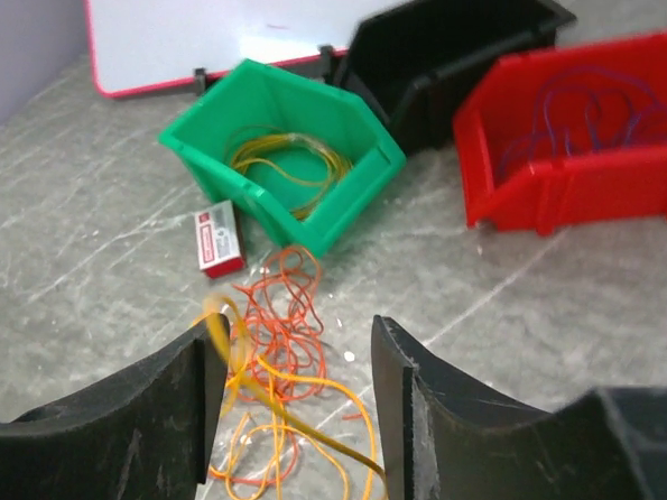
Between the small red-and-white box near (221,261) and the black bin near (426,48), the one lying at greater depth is the black bin.
